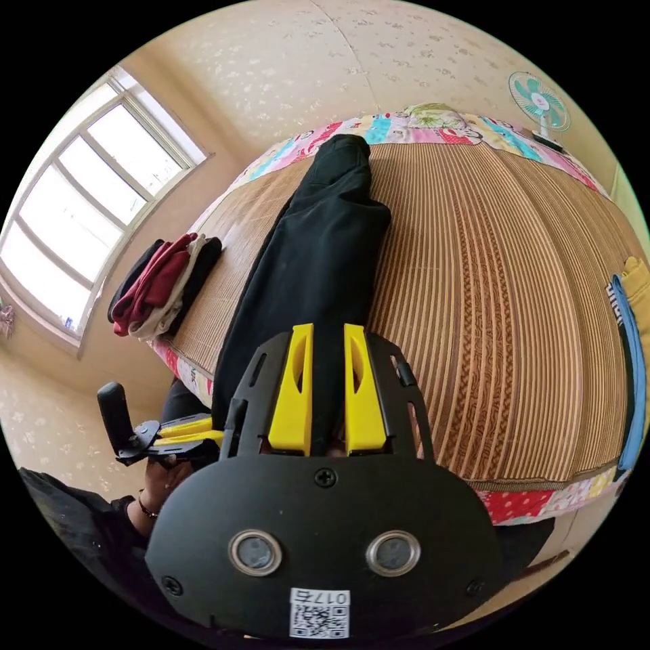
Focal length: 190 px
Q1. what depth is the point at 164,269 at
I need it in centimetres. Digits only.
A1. 34.7

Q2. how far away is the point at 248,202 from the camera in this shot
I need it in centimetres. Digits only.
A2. 56.0

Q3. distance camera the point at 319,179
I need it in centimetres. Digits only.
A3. 32.4

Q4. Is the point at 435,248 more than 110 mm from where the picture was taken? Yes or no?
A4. yes

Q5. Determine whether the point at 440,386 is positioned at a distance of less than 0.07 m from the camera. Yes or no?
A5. no

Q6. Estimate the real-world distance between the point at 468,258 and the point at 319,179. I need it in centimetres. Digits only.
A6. 32.5

